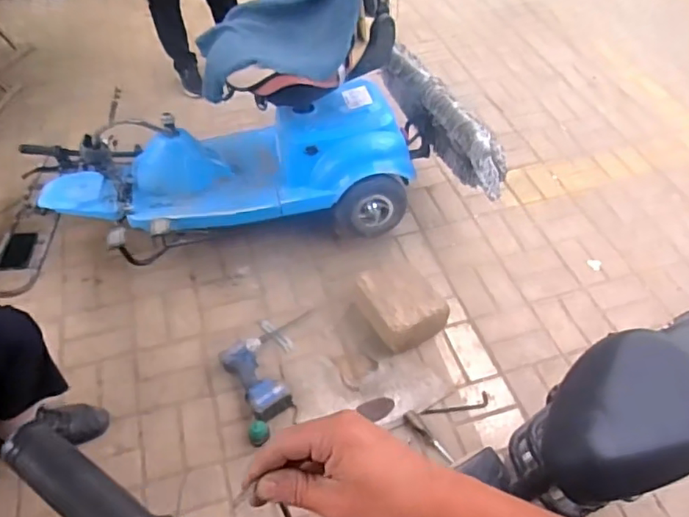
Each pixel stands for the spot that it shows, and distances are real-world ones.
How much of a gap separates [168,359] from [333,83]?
892 mm

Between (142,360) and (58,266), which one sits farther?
(58,266)

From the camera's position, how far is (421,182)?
195.7 centimetres

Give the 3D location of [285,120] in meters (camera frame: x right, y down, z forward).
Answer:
(-0.186, -0.432, 1.749)

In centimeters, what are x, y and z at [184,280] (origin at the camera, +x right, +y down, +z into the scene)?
(-50.7, 7.1, 175.9)

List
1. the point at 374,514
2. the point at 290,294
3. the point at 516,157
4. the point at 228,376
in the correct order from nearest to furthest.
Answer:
the point at 374,514 < the point at 228,376 < the point at 290,294 < the point at 516,157

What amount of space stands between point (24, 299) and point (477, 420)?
4.463 ft

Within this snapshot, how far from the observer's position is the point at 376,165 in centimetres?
167.9

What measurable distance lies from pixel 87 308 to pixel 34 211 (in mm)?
343

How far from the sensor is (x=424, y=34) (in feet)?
8.252

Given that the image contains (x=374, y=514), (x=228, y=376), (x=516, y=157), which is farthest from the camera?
(x=516, y=157)

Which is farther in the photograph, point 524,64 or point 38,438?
point 524,64

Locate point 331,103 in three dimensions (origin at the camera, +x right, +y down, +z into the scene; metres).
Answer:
(-0.039, -0.471, 1.699)

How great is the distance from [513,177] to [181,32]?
1.429m

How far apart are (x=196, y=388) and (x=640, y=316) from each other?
51.10 inches

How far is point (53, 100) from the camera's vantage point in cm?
221.7

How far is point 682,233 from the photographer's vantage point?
1714mm

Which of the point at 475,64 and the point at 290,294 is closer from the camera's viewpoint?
the point at 290,294

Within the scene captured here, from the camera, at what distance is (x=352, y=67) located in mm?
1494

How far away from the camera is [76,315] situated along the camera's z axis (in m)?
1.684

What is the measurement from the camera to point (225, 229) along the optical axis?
178.6 cm

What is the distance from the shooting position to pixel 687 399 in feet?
2.482

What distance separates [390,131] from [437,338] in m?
0.619
